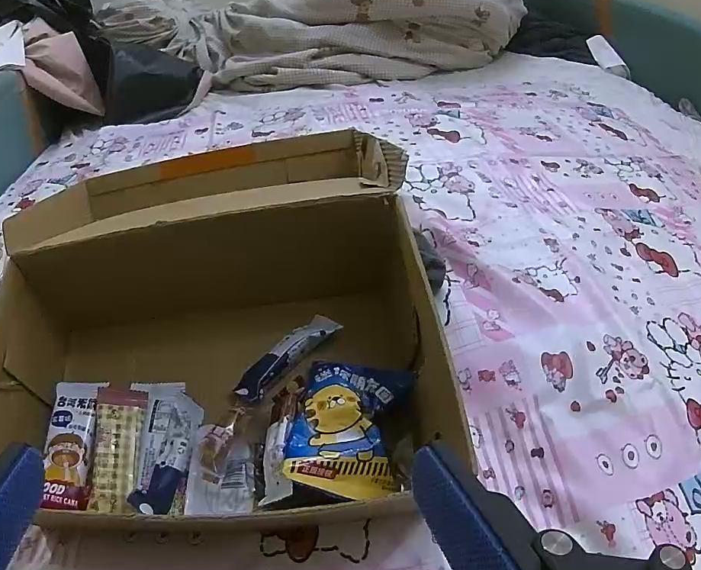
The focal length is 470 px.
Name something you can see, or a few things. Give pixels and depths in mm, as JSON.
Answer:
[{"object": "open cardboard box", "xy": [201, 265], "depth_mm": 322}, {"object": "dark blue stick", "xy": [285, 353], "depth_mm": 322}, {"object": "yellow bear", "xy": [342, 429], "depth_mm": 271}]

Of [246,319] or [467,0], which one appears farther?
[467,0]

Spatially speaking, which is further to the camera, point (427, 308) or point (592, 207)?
point (592, 207)

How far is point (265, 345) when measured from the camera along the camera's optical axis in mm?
347

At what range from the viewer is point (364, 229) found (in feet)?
1.048

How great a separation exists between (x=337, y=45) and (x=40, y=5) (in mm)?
685

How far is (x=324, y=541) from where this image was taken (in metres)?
0.260

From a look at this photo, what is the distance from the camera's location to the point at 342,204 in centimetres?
29.9

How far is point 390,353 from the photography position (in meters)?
0.343

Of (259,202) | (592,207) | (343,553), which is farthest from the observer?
(592,207)

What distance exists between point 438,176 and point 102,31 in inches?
36.10

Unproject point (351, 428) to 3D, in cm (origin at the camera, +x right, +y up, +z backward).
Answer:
(0.3, -8.4, -27.0)

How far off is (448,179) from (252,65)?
60.5 centimetres

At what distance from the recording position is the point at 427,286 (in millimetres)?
260

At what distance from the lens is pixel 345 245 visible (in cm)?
33.0

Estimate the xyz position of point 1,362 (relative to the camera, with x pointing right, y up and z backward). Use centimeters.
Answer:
(-22.7, -5.0, -24.4)

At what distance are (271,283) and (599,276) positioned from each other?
1.031 feet

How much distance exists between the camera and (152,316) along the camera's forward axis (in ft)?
1.166
